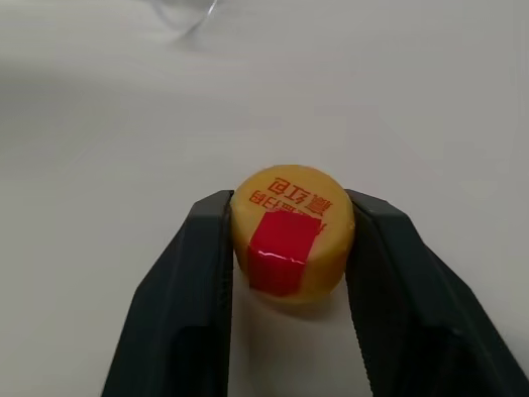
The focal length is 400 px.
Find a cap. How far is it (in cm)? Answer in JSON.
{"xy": [292, 232], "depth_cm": 8.1}
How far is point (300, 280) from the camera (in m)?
0.080
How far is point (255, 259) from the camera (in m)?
0.081
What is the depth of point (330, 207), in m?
0.085
